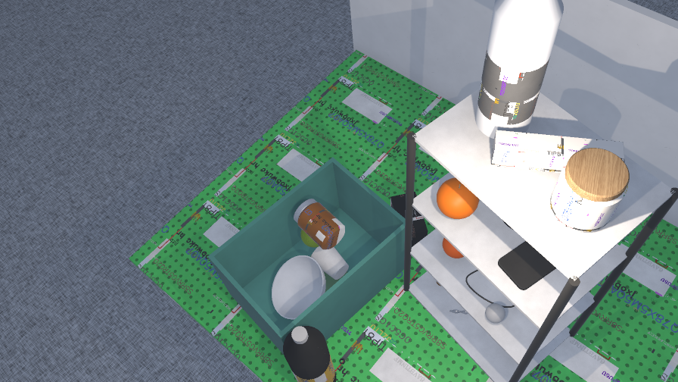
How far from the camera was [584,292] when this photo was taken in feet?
3.379

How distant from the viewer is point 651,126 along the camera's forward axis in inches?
53.93

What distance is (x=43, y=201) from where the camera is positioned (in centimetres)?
256.0

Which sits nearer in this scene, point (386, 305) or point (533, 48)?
point (533, 48)

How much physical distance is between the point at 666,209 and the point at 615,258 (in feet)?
0.555

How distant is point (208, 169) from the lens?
257.9cm

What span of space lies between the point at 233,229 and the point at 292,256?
7.43 inches

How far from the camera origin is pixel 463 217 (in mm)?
1095

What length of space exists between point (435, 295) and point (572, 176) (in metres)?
0.737

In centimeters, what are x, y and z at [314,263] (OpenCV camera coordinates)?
(-6.0, 17.8, 148.2)

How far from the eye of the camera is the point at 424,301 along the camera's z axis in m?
1.477

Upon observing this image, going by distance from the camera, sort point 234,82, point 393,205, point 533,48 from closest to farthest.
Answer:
point 533,48 → point 393,205 → point 234,82

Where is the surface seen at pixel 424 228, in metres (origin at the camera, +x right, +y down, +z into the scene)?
(0.213, 0.094, 1.508)

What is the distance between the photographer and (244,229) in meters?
1.380

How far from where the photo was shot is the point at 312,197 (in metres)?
1.500

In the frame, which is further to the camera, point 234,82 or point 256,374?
point 234,82

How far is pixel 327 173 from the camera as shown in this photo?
4.855 feet

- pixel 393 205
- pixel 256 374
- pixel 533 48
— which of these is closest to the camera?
pixel 533 48

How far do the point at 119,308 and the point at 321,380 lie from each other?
4.159 feet

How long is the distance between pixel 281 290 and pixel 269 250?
105 mm

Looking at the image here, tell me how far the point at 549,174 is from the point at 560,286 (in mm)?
231

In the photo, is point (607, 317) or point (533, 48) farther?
point (607, 317)

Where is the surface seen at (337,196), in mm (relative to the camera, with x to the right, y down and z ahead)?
(-5, 15, 1593)
